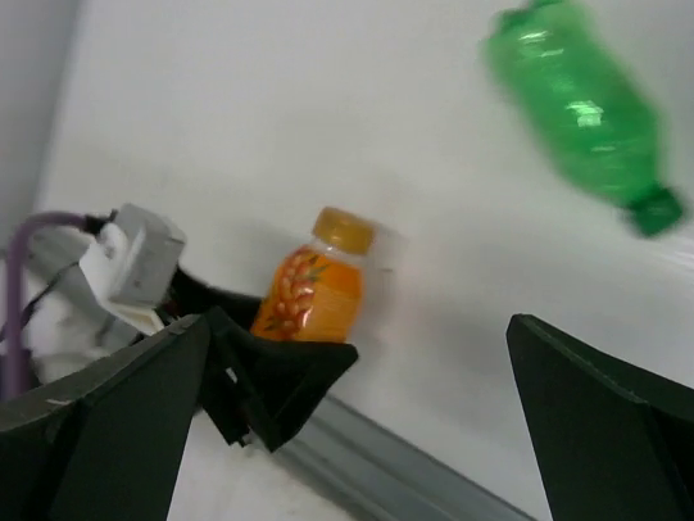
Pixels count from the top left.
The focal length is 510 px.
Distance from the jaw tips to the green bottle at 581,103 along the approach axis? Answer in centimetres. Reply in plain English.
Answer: Along the tool axis, the green bottle at 581,103 sits beyond the tool tip by 17 centimetres.
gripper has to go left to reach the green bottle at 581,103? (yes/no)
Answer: no
